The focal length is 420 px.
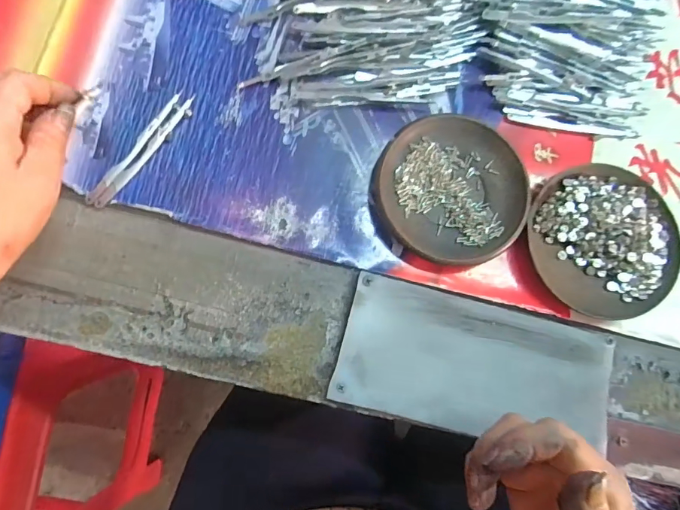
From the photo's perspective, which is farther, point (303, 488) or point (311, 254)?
point (303, 488)

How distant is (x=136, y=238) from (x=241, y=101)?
0.433ft

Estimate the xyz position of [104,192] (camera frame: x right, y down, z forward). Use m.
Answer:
(-0.173, -0.045, 0.306)

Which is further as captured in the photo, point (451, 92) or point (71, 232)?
point (451, 92)

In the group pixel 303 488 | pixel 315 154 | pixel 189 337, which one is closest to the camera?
pixel 189 337

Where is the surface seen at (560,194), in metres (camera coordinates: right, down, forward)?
(0.167, -0.046, 0.332)

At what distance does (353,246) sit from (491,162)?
4.96 inches

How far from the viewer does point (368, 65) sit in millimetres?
334

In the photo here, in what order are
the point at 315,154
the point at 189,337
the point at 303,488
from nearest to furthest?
1. the point at 189,337
2. the point at 315,154
3. the point at 303,488

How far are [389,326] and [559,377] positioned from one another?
0.13 meters

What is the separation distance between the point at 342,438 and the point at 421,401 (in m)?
0.20

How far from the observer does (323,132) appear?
335 mm

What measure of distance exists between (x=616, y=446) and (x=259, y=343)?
270 millimetres

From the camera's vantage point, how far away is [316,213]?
321 millimetres

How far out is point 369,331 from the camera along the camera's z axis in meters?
0.30

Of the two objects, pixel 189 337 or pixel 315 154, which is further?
pixel 315 154

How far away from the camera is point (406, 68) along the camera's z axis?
33.7 cm

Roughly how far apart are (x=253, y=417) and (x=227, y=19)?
39.1cm

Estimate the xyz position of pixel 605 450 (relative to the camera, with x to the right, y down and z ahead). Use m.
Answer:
(0.189, 0.140, 0.309)

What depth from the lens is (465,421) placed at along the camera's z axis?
303mm

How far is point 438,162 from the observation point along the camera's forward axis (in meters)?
0.33

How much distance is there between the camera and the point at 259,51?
1.118 feet

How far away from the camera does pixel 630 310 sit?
0.32 metres
